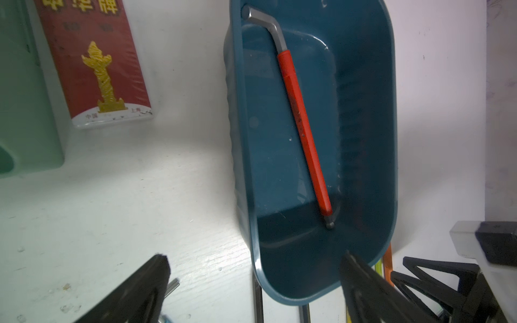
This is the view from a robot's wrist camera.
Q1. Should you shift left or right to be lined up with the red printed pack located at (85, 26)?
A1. left

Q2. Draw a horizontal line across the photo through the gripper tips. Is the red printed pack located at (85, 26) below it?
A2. no

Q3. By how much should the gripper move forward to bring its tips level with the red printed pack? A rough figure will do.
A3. 8 centimetres

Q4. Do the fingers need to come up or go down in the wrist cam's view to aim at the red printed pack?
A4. up

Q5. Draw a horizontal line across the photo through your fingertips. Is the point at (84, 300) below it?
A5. yes

